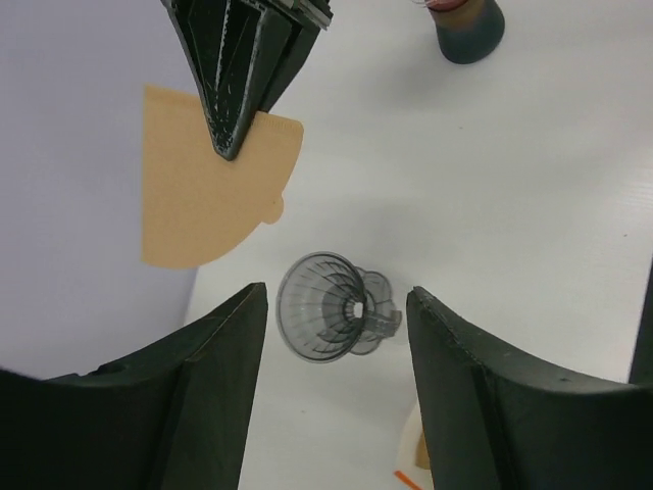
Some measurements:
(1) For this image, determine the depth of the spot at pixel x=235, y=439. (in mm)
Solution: Roughly 107 millimeters.
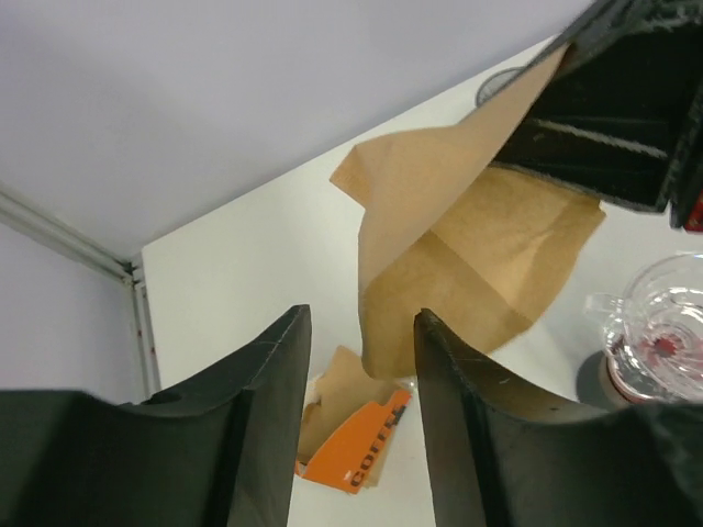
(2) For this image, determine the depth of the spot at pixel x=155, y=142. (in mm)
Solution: Roughly 603 millimeters.
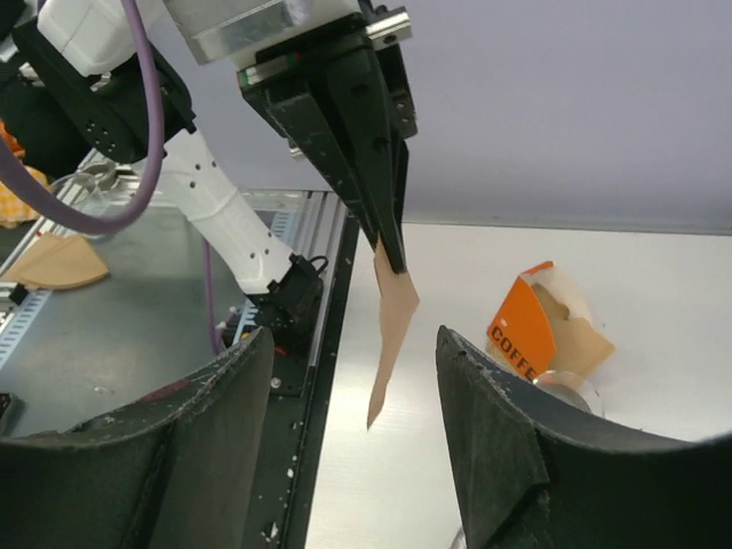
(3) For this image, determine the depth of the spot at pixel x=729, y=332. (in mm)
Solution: Roughly 626 millimeters.
